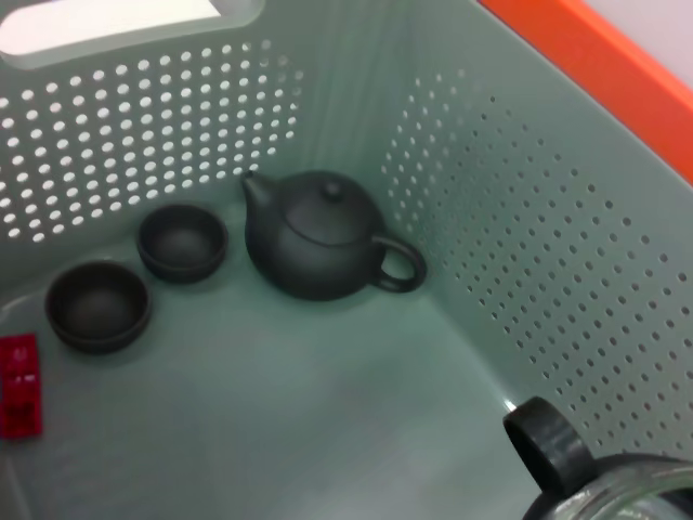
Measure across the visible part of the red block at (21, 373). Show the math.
True size ≈ 5.1 cm
Opposite edges: (21, 335), (21, 439)
Apparent size = 439 − 335 = 104 px
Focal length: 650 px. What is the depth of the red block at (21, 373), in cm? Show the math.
Depth = focal length × true size / apparent size = 650 × 5.1 / 104 = 31.9 cm
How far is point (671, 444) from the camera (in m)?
0.300
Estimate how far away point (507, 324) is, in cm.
35.7
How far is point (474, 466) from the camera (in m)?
0.340
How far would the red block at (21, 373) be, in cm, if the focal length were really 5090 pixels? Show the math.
Depth = focal length × true size / apparent size = 5090 × 5.1 / 104 = 249.6 cm
